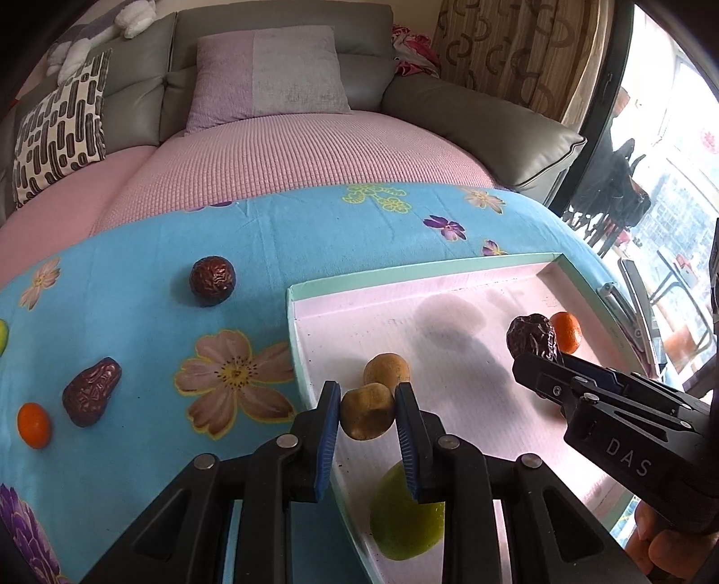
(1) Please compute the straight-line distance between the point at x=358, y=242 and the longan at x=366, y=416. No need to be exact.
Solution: Estimated: 17 centimetres.
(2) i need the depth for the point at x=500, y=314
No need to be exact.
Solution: Approximately 21 centimetres.
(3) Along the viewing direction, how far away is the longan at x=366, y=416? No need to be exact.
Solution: I'd say 11 centimetres.
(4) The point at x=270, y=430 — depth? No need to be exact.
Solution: Its depth is about 13 centimetres.
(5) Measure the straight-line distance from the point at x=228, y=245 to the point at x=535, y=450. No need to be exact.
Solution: roughly 29 centimetres
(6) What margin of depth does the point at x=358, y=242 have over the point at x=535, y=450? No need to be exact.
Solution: Approximately 10 centimetres.
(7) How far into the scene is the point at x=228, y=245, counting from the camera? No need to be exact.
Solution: It's about 22 centimetres away.
